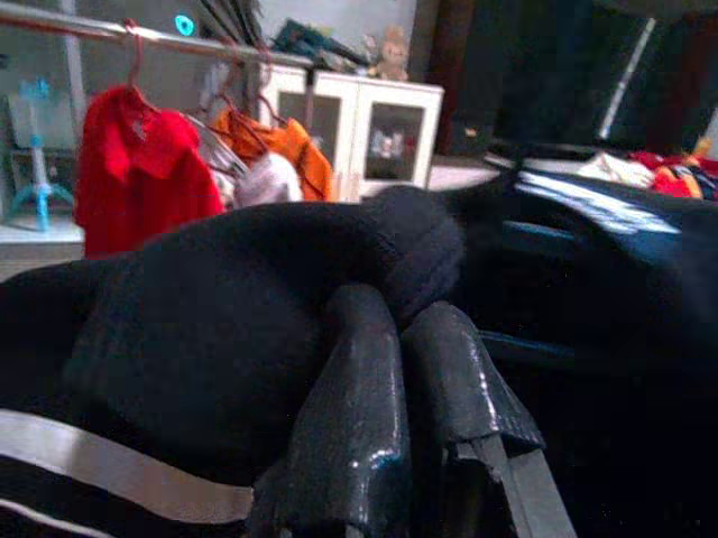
Q1. The spot at (274, 318) — depth?
(a) 160 millimetres (b) 93 millimetres
A1. (b)

Q2. From the camera's point of view, is the spot at (393, 362) or the spot at (237, 453) farther away?
(a) the spot at (237, 453) (b) the spot at (393, 362)
A2. (a)

Q3. Is the spot at (397, 389) nearer the camera than the spot at (240, 337), or is it the reverse?
(a) the spot at (240, 337) (b) the spot at (397, 389)
A3. (b)

Q4. Where along the depth axis is the spot at (433, 307), counting from the camera?
(a) 10 millimetres (b) 40 millimetres (c) 80 millimetres (d) 20 millimetres
A4. (c)

Q5. Determine the distance from the spot at (440, 262) to the spot at (397, 389).
(a) 35 millimetres (b) 63 millimetres
A5. (a)

Q6. What's the straight distance from the spot at (393, 362) over to the spot at (274, 318)?
(a) 36 millimetres (b) 20 millimetres
A6. (a)

Q7. Depth to the spot at (440, 262), please.
(a) 151 millimetres (b) 54 millimetres (c) 253 millimetres (d) 90 millimetres
A7. (d)

Q8. What's the distance between the spot at (240, 337) and the spot at (237, 453)?
(a) 22 millimetres (b) 12 millimetres
A8. (a)

